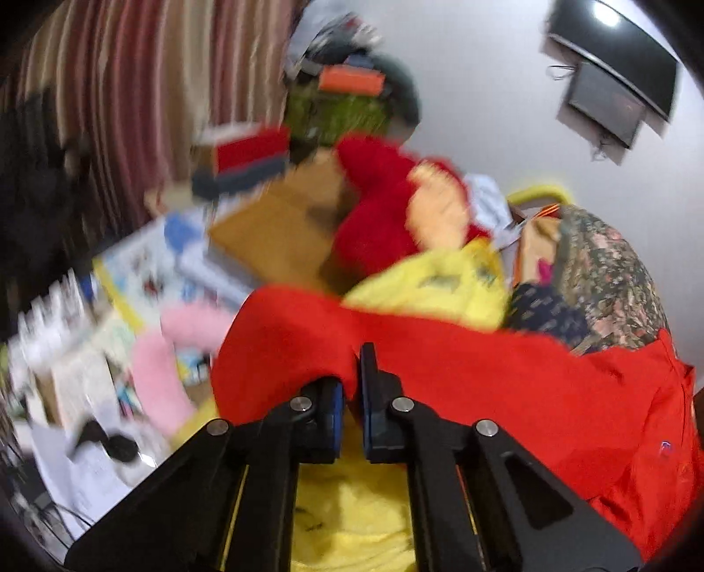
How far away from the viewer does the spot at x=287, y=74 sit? 102cm
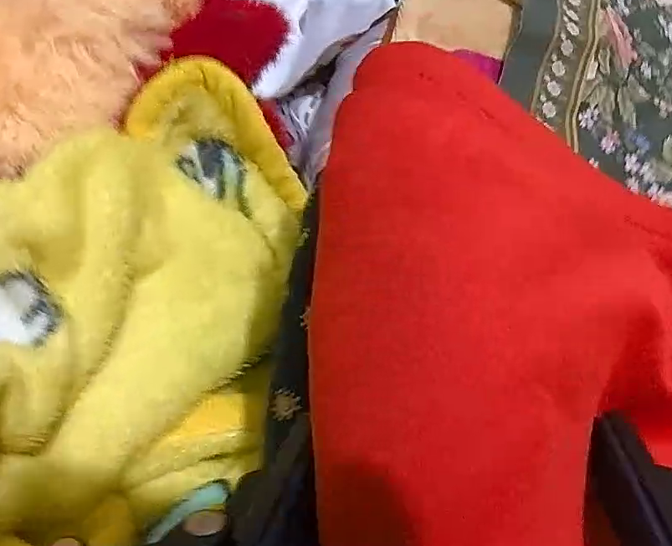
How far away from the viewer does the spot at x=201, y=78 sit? 22cm
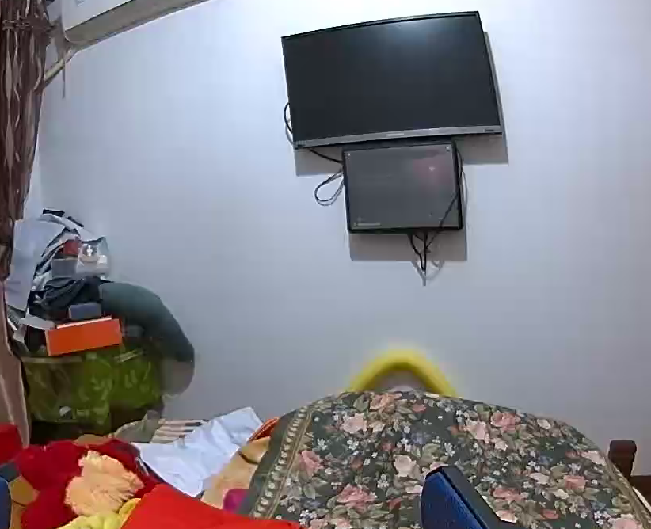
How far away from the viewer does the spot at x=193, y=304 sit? 198cm
